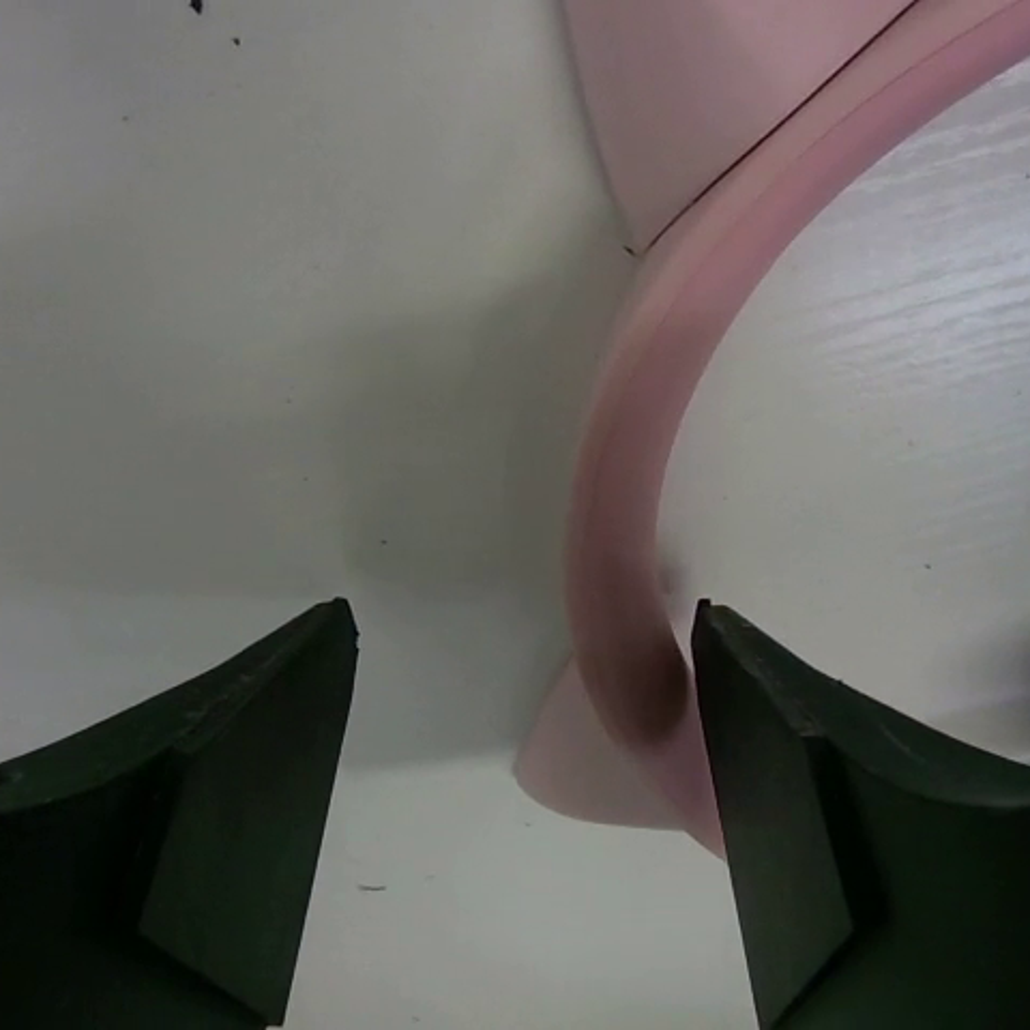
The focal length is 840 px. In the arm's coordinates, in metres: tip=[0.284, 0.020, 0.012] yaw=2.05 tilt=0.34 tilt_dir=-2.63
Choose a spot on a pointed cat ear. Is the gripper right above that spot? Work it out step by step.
Pointed cat ear: at (644, 65)
Where the gripper would land: (523, 588)
Error right in the image ≈ 0.018 m
Error up in the image ≈ 0.086 m
Image right, in the arm's axes = (cos(yaw), sin(yaw)) = (cos(2.05), sin(2.05)) = (-0.461, 0.887)
Image up, in the arm's axes = (-sin(yaw), cos(yaw)) = (-0.887, -0.461)
Move = error right · image right + error up · image up = 0.018 · (-0.461, 0.887) + 0.086 · (-0.887, -0.461) = (-0.085, -0.024) m
New position = tip + move = (0.284, 0.020) + (-0.085, -0.024) = (0.199, -0.004) m
Length of the move = √((-0.085)² + (-0.024)²) = 0.088 m
Lined up (within 0.02 m)? 0.088 ≥ 0.02, so no
